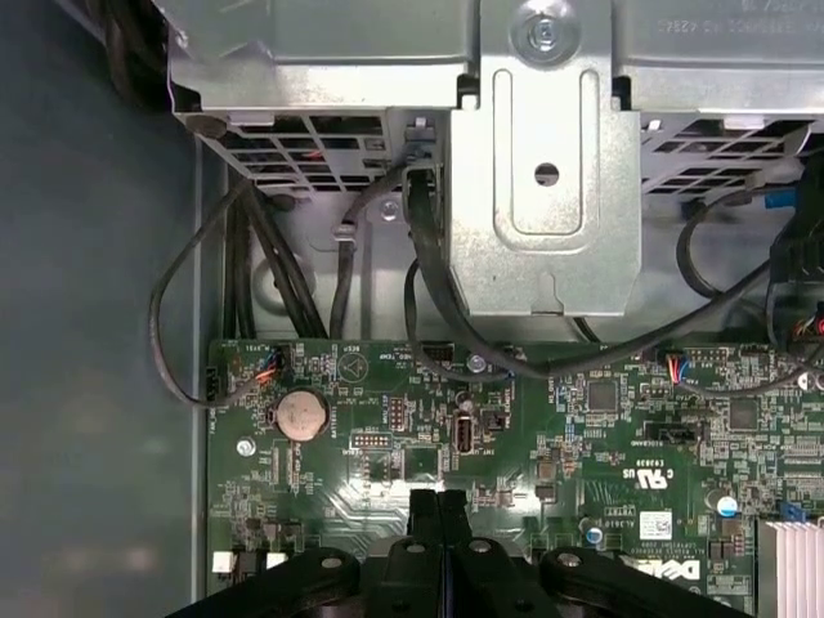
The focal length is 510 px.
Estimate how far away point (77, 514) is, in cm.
13.1
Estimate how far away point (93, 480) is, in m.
0.138
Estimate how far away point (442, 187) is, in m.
0.143
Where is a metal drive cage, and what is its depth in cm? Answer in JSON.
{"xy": [549, 193], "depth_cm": 12.8}
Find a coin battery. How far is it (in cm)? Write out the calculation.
Location: (301, 413)
Opposite edges: (282, 433), (322, 394)
Apparent span = √((322 − 282)² + (433 − 394)²) = 56 px
Actual span ≈ 2.2 cm
Depth = focal length × actual span / apparent span = 510 × 2.2 / 56 = 20.0 cm
